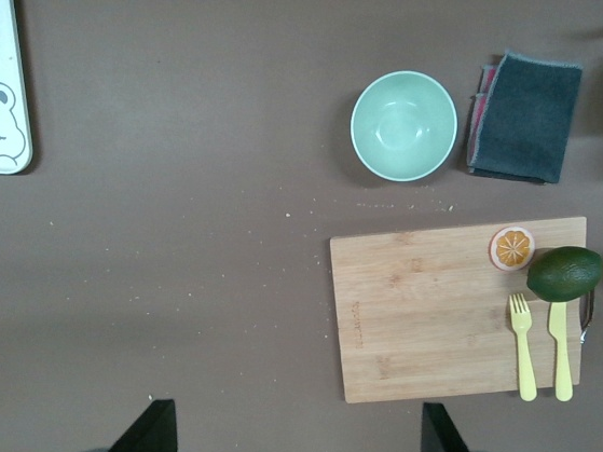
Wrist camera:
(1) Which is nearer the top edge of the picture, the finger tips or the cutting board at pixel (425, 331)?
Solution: the cutting board at pixel (425, 331)
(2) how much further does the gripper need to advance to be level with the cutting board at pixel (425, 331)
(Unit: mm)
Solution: 389
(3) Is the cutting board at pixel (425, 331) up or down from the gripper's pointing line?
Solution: down
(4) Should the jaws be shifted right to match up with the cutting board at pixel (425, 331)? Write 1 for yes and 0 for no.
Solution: 1
